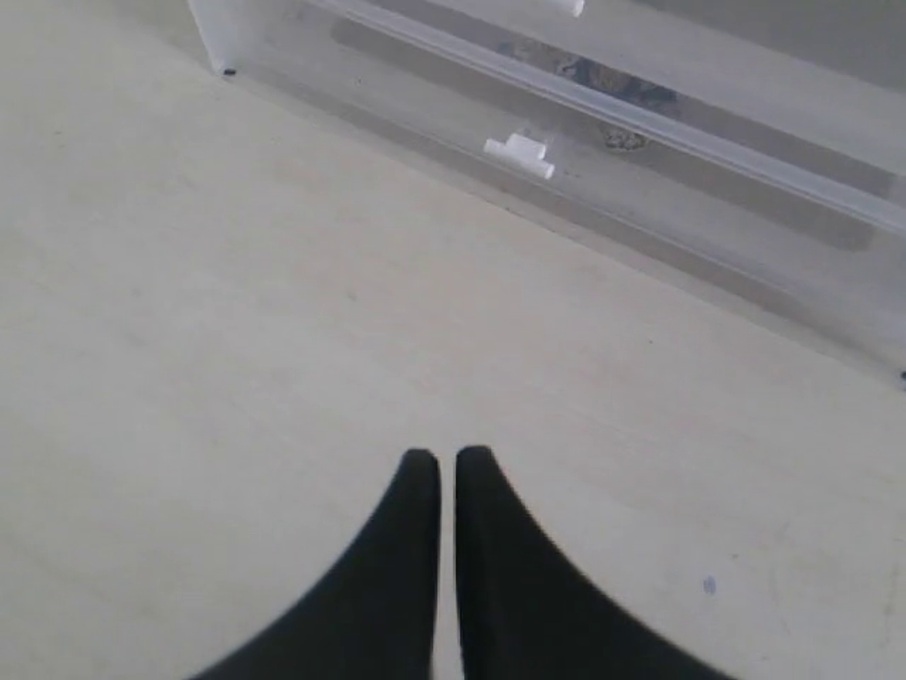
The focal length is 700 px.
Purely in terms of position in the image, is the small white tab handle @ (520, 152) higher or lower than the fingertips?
Higher
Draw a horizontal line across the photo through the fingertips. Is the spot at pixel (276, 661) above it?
No
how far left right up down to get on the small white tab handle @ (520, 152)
3.0 cm to the right, 3.5 cm up
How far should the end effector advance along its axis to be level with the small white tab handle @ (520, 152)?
Approximately 18.0 cm
